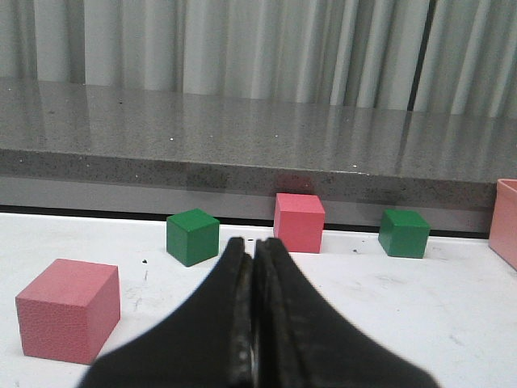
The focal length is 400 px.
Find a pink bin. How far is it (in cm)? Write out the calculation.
Position in the image: (503, 229)
Endpoints: (502, 179), (502, 257)
Span in pixels = 257 - 179 = 78 px
Actual span: about 11.1 cm
Depth = focal length * actual span / span in pixels = 400 * 11.1 / 78 = 56.9 cm
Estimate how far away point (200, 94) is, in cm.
113.1
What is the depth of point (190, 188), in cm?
57.6
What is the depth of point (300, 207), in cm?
52.4
